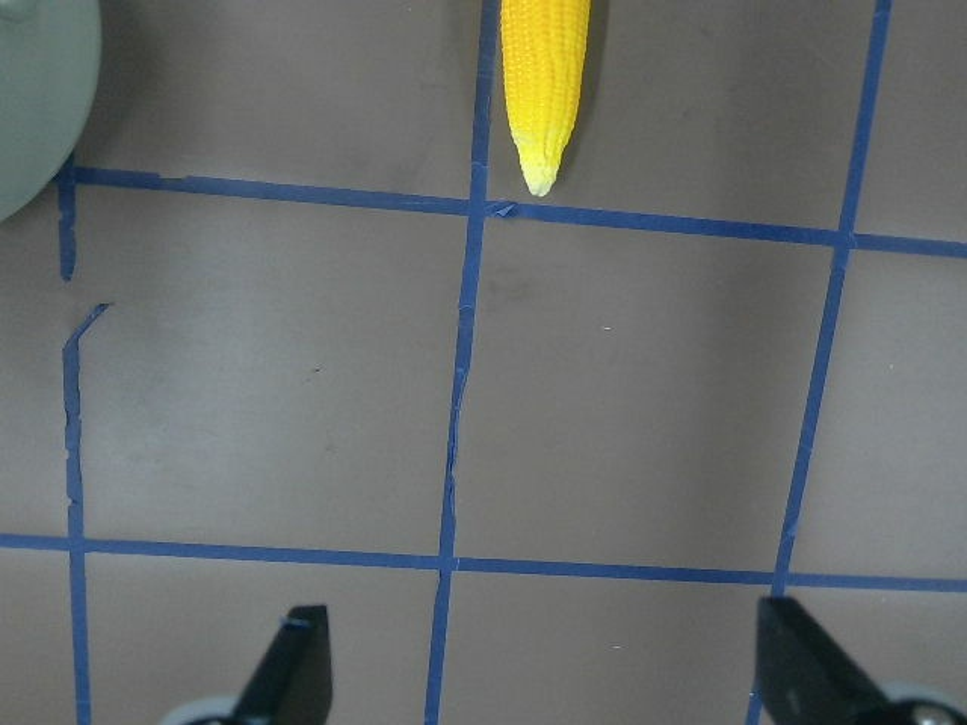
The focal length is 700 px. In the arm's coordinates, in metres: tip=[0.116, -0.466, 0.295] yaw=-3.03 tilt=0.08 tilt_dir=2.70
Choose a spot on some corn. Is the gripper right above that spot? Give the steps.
Corn: pixel (541, 30)
Where the gripper would land: (478, 389)
Offset right in the picture ~ 0.037 m
Offset up in the picture ~ 0.201 m
Picture right, in the arm's axes = (cos(yaw), sin(yaw)) = (cos(-3.03), sin(-3.03)) = (-0.994, -0.111)
Picture up, in the arm's axes = (-sin(yaw), cos(yaw)) = (0.111, -0.994)
Move = offset right * picture right + offset up * picture up = 0.037 * (-0.994, -0.111) + 0.201 * (0.111, -0.994) = (-0.014, -0.204) m
New position = tip + move = (0.116, -0.466) + (-0.014, -0.204) = (0.102, -0.670) m
Length of the move = sqrt((-0.014)**2 + (-0.204)**2) = 0.204 m
Lined up (within 0.02 m)? 0.204 >= 0.02, so no
